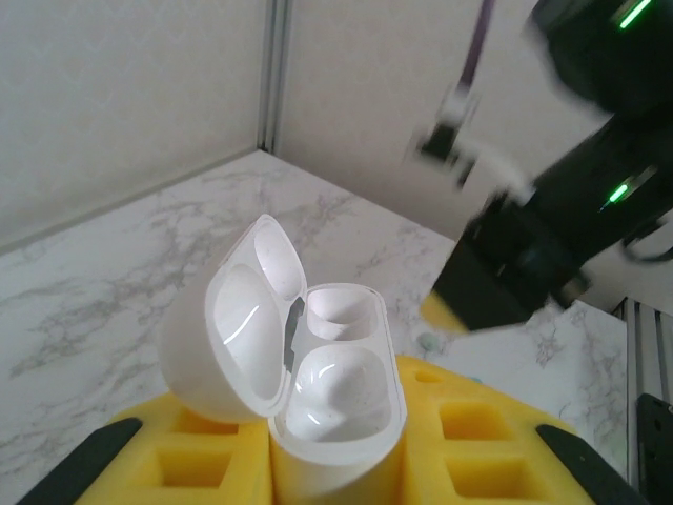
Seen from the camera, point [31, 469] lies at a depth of 31.8 cm.
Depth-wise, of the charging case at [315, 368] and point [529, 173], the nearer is the charging case at [315, 368].
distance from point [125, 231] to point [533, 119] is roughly 61.5 cm
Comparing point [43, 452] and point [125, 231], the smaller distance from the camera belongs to point [43, 452].
